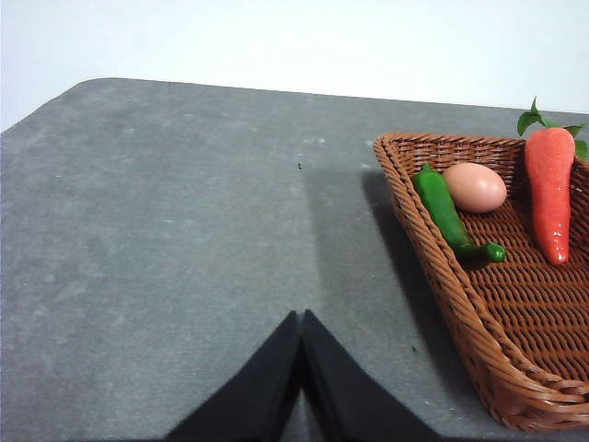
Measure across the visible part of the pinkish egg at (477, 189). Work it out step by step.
Physical size ≈ 4.9 cm
Opposite edges: (467, 162), (487, 212)
Apparent size = sqrt((487 - 467)^2 + (212 - 162)^2) = 54 px
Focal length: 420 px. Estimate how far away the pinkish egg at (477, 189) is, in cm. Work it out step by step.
Distance from the camera = focal length * physical size / apparent size = 420 * 4.9 / 54 = 38.1 cm
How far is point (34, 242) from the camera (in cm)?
32.6
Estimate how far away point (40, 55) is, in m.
0.659
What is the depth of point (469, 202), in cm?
37.7
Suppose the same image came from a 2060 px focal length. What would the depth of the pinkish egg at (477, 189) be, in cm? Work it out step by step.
Distance from the camera = focal length * physical size / apparent size = 2060 * 4.9 / 54 = 186.9 cm
